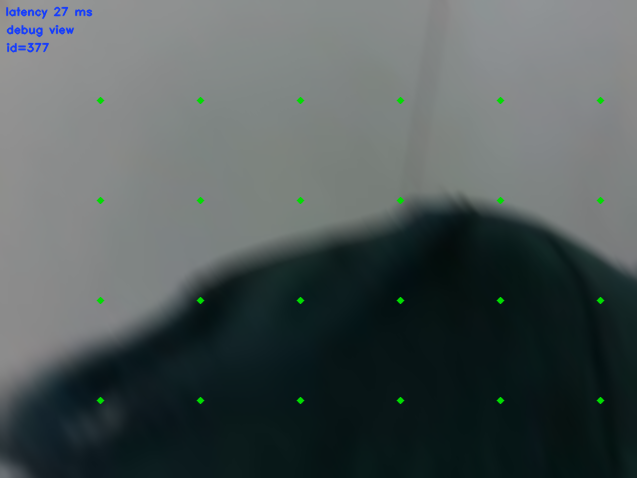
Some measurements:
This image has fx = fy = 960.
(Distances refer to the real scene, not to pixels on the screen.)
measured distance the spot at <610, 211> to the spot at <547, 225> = 5.7 inches.
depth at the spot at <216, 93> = 23.1 inches.
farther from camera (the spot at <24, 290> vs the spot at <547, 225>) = The spot at <547, 225>.
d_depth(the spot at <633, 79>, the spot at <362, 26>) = 14.9 inches.
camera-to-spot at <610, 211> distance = 41.9 inches.
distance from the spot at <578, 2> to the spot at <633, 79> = 6.3 inches.
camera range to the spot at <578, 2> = 37.5 inches.
